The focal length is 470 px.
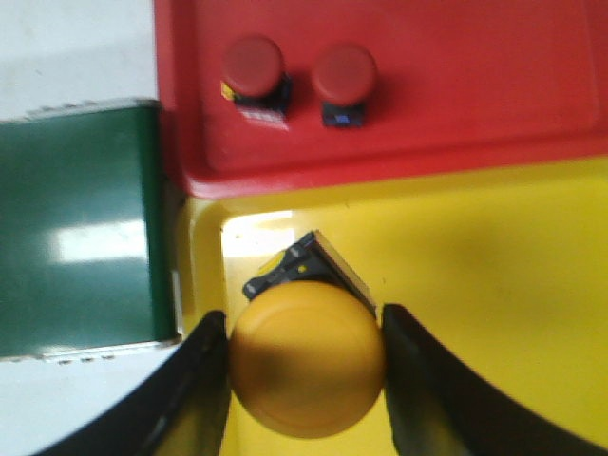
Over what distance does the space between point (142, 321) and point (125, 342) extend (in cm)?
1.6

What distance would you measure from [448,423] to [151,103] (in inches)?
10.53

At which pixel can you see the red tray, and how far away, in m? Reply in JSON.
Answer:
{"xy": [475, 85], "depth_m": 0.338}

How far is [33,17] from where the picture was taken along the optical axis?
1.206ft

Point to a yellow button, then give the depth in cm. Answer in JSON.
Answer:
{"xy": [306, 357], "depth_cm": 10.0}

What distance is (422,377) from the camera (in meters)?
0.082

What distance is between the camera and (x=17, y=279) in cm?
29.4

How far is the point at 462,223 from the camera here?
334 mm

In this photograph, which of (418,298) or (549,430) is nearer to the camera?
(549,430)

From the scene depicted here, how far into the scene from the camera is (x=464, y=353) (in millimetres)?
330

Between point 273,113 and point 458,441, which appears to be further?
point 273,113

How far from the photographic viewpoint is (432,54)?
0.342 meters

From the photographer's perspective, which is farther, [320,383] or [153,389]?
[320,383]

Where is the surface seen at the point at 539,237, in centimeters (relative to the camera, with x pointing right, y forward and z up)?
(16.6, 32.8, -1.5)

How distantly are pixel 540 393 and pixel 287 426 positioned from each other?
29.0 cm

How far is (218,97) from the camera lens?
1.147 feet

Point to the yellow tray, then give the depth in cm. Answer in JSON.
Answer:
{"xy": [494, 285], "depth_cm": 33.0}

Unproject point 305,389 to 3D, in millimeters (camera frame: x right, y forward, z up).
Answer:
(1, 99, -37)

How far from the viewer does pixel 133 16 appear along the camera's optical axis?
1.187 ft

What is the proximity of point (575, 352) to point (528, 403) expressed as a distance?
1.85 inches
